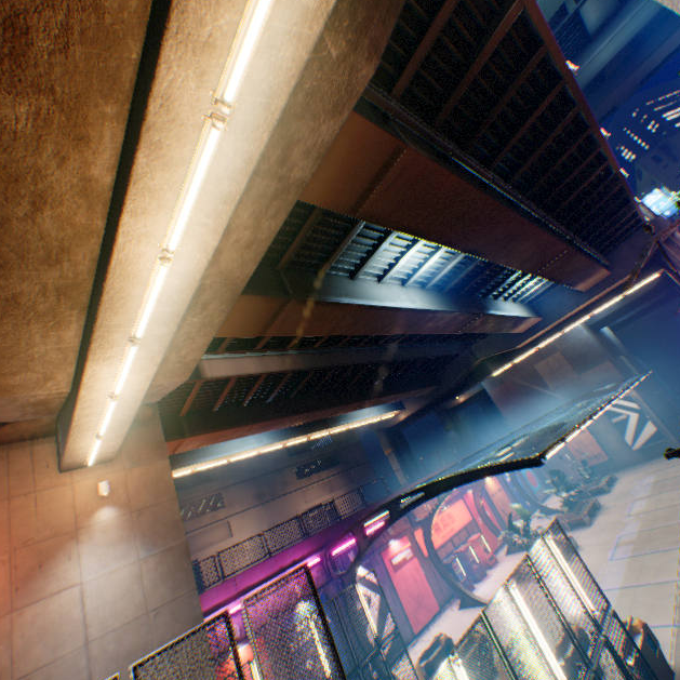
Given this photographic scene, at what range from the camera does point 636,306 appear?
1414 inches

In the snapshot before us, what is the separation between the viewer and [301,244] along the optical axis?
10.9 metres

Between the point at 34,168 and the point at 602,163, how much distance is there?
19.5 metres

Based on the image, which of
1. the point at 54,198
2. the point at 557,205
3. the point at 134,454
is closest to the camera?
the point at 54,198

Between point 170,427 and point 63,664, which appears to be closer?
point 63,664

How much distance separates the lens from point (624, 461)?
32.9m

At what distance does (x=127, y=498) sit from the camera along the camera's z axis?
39.2ft

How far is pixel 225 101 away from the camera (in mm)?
4074

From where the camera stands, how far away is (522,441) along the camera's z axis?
1743 centimetres

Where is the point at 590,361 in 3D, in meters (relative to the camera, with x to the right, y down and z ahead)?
(25.05, 2.16, 34.62)

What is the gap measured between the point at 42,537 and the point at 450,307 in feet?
60.2

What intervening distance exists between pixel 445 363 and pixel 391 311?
902 inches

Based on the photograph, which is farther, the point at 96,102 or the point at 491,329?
the point at 491,329

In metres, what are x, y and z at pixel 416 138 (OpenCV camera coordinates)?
(2.02, -5.30, 9.10)

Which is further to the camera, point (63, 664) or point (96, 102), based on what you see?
point (63, 664)

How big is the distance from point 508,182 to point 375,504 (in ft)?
65.7

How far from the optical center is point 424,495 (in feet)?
45.5

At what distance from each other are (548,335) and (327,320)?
2439cm

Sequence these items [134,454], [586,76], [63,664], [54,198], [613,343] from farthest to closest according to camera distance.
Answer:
[613,343], [586,76], [134,454], [63,664], [54,198]

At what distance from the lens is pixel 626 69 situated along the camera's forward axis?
3274 centimetres

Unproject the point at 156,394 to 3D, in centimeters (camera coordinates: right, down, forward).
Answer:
(-630, 185, 1186)

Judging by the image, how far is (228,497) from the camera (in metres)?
37.8

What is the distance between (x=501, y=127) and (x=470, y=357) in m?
24.9
